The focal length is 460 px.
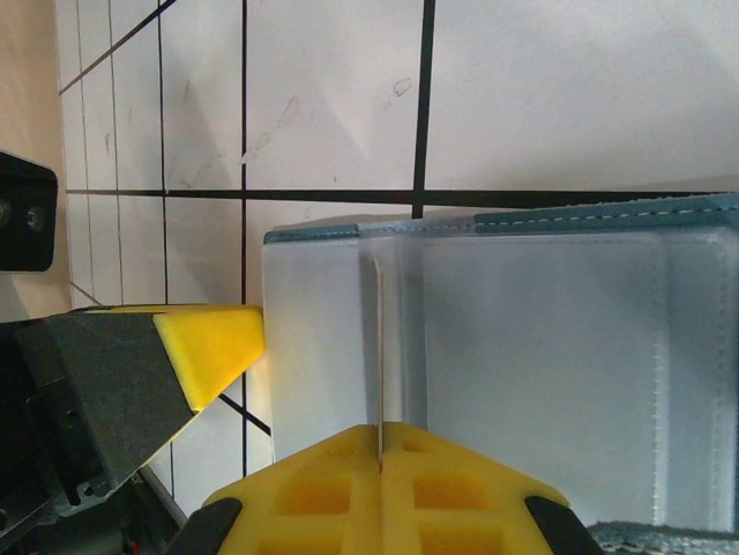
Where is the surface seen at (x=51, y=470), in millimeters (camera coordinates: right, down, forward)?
(-101, 59, 143)

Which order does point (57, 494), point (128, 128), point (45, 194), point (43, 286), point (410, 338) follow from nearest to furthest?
point (410, 338), point (57, 494), point (45, 194), point (128, 128), point (43, 286)

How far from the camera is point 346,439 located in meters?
0.082

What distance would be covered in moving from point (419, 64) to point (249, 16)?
10.0 cm

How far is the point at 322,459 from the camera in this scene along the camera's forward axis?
0.245ft

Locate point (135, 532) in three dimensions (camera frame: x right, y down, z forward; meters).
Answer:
(-0.172, 0.184, 0.333)

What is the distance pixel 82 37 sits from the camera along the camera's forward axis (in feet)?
1.261

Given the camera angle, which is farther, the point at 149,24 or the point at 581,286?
the point at 149,24

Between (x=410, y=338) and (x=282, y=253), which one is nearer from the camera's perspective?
(x=410, y=338)

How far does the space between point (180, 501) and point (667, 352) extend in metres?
0.303

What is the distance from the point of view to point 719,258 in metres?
0.071

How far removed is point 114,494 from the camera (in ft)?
1.090

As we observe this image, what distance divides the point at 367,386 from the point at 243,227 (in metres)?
0.099

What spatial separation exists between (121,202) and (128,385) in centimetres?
23.6

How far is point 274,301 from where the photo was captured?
0.174m

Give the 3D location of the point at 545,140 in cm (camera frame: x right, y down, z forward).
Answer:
(3.8, -3.0, 9.6)

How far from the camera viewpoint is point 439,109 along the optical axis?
11.6 centimetres

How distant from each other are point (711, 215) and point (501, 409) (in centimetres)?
5.5

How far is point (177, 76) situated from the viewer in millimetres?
240

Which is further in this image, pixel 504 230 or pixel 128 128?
pixel 128 128

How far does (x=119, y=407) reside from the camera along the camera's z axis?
142mm

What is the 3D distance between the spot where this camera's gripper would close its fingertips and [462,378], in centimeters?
2.8

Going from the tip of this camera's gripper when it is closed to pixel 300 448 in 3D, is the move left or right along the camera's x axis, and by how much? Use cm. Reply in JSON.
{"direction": "left", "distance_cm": 2.8}

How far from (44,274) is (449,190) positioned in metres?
0.609

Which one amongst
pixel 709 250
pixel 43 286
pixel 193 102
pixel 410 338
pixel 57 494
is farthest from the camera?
pixel 43 286

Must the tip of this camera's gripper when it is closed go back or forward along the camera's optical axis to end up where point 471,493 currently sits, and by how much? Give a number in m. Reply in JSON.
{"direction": "back", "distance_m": 0.023}

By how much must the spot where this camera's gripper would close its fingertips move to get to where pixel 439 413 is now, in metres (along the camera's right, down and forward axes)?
(0.016, -0.001, 0.023)
